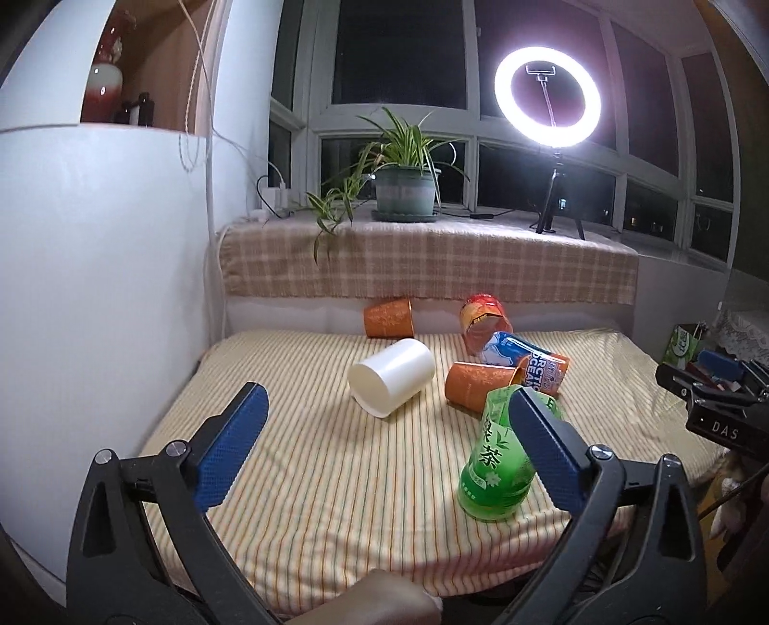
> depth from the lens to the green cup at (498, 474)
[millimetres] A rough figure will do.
181
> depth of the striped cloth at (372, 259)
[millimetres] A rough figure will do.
516
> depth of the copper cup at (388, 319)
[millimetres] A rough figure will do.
504
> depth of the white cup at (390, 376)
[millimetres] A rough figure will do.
319
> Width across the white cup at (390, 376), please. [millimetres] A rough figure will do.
64
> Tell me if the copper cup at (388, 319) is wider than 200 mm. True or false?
False.
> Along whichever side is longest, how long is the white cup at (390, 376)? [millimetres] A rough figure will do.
111
